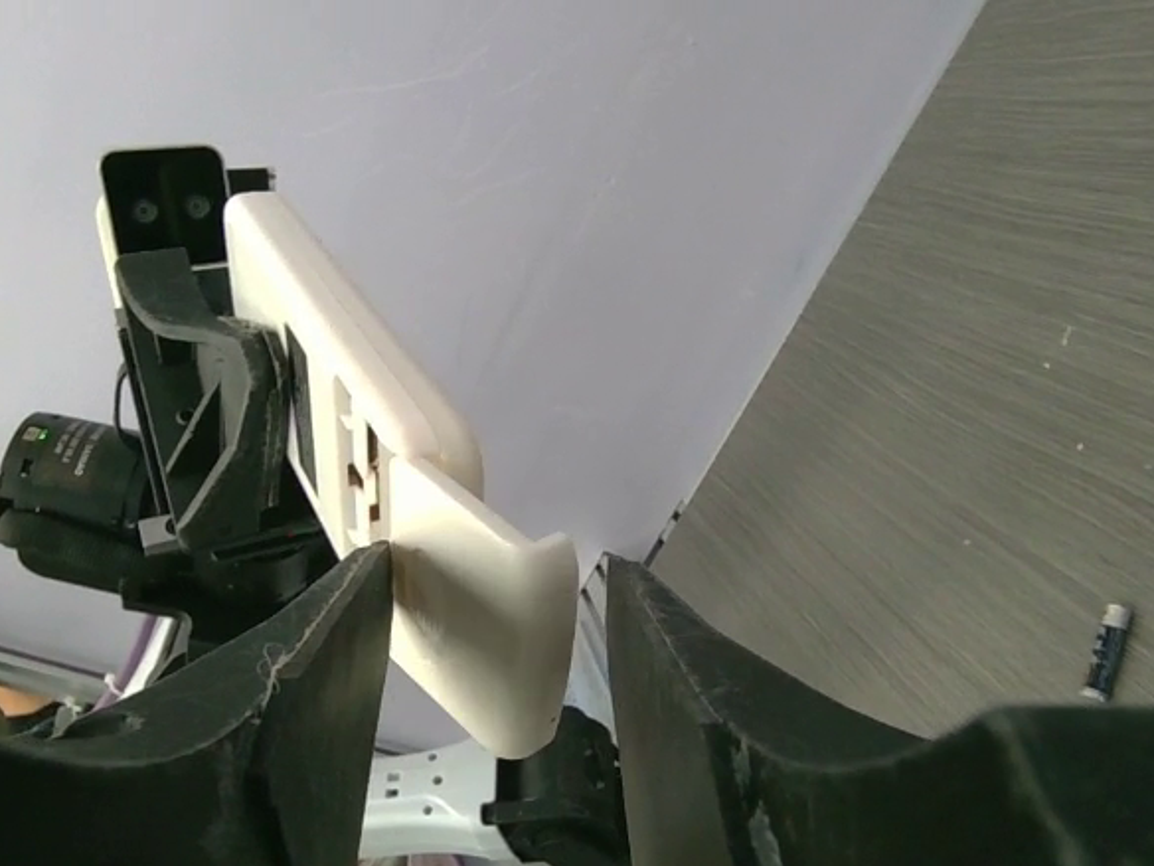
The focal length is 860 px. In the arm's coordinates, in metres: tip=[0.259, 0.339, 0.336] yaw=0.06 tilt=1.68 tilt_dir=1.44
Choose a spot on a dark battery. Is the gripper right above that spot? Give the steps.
Dark battery: at (1117, 617)
Where the gripper would land: (497, 573)
Gap right in the image ≈ -0.016 m, ignoring height (the point only appears right of the landing spot because of the viewpoint)
Gap up in the image ≈ 0.141 m, ignoring height (the point only appears below the landing spot because of the viewpoint)
Image right, in the arm's axes = (cos(yaw), sin(yaw)) = (cos(0.06), sin(0.06)) = (0.998, 0.060)
Image up, in the arm's axes = (-sin(yaw), cos(yaw)) = (-0.060, 0.998)
Move = gap right × image right + gap up × image up = -0.016 × (0.998, 0.060) + 0.141 × (-0.060, 0.998) = (-0.024, 0.140) m
Target = tip + move = (0.259, 0.339) + (-0.024, 0.140) = (0.235, 0.479) m
Length of the move = √((-0.024)² + 0.140²) = 0.142 m
Lined up (within 0.02 m)? 0.142 ≥ 0.02, so no
